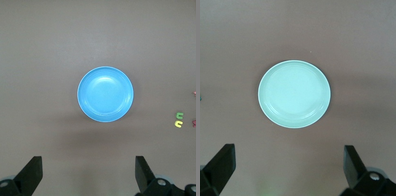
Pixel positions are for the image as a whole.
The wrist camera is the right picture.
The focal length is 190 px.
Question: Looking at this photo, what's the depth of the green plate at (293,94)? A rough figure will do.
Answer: That's 53 cm.

